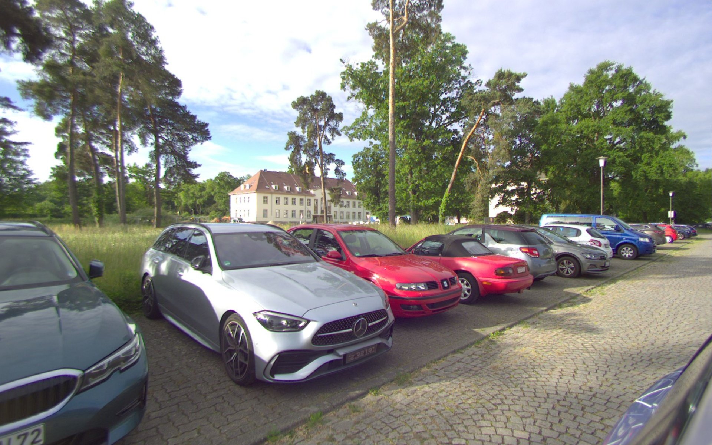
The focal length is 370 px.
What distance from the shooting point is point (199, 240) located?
4.94 m

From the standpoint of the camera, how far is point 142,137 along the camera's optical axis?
39.4m

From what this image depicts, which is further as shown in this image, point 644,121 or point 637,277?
point 644,121

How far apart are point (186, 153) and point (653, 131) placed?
66.4 m

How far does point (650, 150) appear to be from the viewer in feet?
178

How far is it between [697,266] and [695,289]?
5.96 metres

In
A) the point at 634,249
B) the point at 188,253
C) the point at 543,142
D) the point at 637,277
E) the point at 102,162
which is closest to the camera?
the point at 188,253

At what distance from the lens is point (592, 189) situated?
57.1 metres

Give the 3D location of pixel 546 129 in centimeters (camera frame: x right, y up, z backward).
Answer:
(2936, 1290, -5553)

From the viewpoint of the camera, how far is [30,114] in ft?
101

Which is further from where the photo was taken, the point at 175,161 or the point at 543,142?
the point at 543,142

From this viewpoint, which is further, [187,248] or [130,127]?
[130,127]

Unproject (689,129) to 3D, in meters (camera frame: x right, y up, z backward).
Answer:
(72.83, 18.41, -79.29)

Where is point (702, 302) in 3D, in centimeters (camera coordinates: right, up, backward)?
(662, -152, -694)

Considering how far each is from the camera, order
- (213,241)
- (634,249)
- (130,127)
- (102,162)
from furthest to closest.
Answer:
(102,162) > (130,127) > (634,249) > (213,241)

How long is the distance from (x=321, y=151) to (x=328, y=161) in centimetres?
239

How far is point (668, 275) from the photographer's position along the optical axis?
1062 centimetres

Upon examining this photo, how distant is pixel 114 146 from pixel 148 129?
394cm

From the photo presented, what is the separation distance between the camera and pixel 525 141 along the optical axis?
5499 cm

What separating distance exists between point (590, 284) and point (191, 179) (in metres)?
45.4

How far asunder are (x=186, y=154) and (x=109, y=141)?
9479mm

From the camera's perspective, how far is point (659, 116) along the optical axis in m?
58.9

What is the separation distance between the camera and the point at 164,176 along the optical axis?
44.9 m
